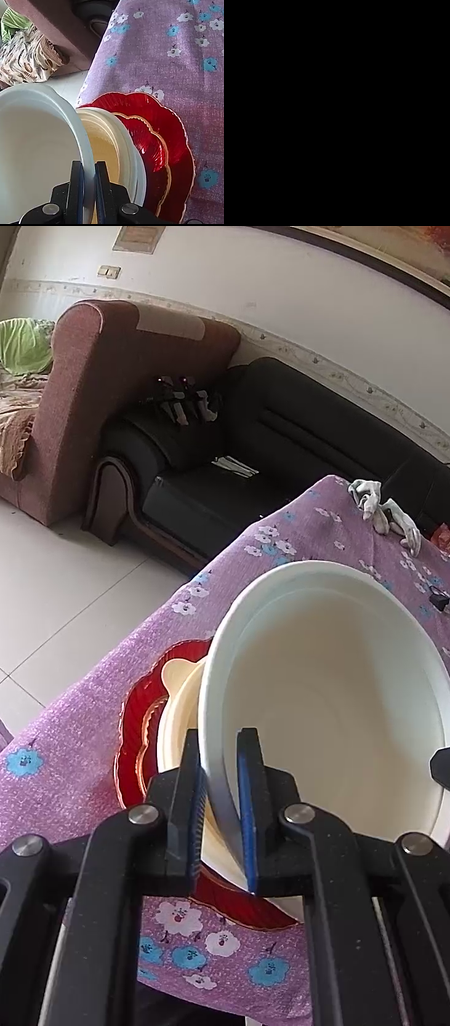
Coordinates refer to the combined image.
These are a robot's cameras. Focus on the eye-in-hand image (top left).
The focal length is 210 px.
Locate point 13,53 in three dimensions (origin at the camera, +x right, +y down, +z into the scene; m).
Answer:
(-1.001, -0.615, 1.952)

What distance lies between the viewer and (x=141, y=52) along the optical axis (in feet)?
1.073

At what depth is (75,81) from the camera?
1752mm

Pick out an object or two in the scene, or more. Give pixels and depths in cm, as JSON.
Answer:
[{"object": "cream bowl", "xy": [105, 146], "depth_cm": 18.3}, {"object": "white bowl", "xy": [22, 146], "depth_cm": 19.1}]

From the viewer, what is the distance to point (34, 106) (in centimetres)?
17.0

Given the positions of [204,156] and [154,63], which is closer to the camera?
[204,156]

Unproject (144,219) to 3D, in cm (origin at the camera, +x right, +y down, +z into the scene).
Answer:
(1.4, 4.1, 7.4)

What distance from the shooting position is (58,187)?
0.326 ft

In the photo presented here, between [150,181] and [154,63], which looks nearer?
[150,181]

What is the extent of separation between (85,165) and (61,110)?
40 millimetres

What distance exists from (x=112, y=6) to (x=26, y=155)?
48.46 inches

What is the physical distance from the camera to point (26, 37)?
194.2cm

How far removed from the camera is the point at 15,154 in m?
0.192

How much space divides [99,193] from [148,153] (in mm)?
137

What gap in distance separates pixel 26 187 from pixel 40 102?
9.4 cm

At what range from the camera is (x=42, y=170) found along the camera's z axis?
0.625 feet

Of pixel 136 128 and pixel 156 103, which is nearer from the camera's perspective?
pixel 156 103

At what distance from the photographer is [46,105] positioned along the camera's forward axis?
160 millimetres
